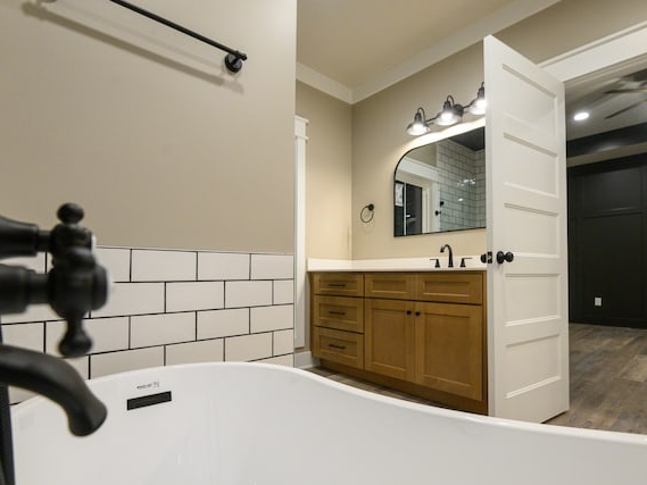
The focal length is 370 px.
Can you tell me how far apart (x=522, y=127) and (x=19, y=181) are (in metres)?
2.16

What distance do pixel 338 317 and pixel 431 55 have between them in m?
2.19

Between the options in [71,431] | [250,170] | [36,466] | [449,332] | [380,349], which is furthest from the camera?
[380,349]

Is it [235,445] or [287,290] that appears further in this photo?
[287,290]

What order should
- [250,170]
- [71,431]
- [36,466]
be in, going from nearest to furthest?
[71,431]
[36,466]
[250,170]

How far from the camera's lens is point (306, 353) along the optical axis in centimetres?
305

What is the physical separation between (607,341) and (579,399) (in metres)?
2.31

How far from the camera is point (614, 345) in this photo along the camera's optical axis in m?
3.83

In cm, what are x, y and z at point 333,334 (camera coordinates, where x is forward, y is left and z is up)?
(287, -8, -72)

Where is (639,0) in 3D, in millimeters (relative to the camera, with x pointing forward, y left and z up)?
(1981, -1687, 1293)

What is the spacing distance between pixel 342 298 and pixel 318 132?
4.92 feet

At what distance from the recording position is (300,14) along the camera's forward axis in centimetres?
254

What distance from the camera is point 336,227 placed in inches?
133

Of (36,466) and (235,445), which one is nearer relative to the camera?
(36,466)

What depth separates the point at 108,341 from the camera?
0.94 meters

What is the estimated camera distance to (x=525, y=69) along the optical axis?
2.01 m

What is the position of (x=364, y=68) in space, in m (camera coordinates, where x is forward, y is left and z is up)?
(3.21, -0.36, 1.51)

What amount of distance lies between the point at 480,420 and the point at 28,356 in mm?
718

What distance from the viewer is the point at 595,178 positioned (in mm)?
5339

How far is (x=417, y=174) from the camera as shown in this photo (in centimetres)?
304

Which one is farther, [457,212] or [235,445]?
[457,212]

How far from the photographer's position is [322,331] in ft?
9.73

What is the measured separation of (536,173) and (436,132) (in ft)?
3.37
